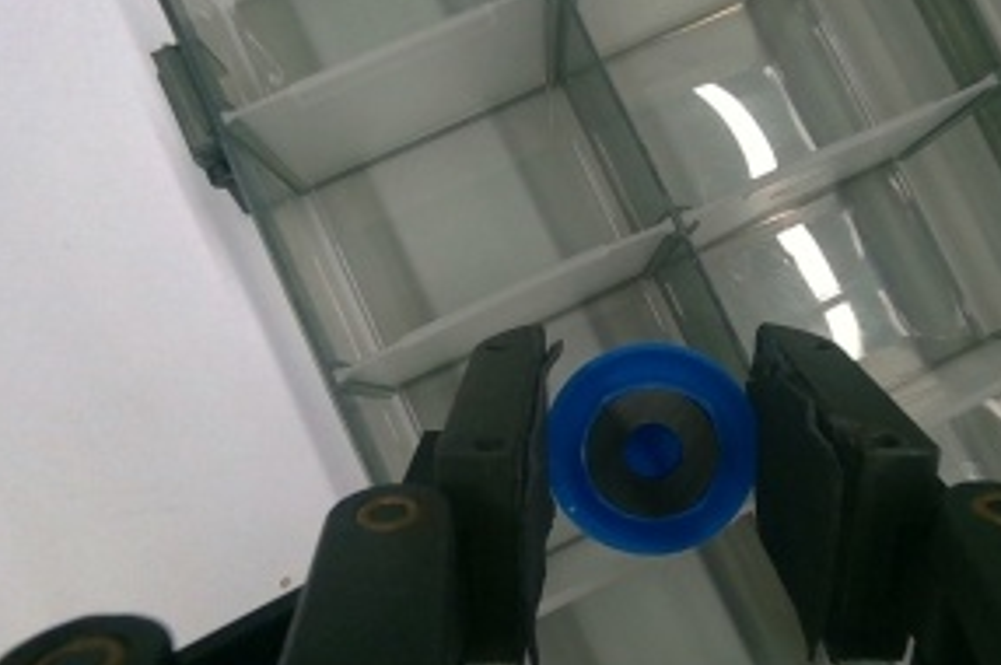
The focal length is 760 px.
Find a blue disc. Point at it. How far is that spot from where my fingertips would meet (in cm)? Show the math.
Where the fingertips would meet: at (643, 383), depth ≈ 11.2 cm
Blue disc: at (652, 418), depth ≈ 9.0 cm
Ahead = object depth - fingertip depth = 9.0 - 11.2 = -2.2 cm
Right of the fingertips ≈ -0.1 cm
Down from the fingertips ≈ 0.3 cm
Total distance = √(ahead² + right² + down²) = √((-2.2)² + (-0.1)² + 0.3²) = 2.2 cm
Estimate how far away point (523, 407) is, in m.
0.08
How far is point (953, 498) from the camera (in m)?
0.07
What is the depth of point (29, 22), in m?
0.17
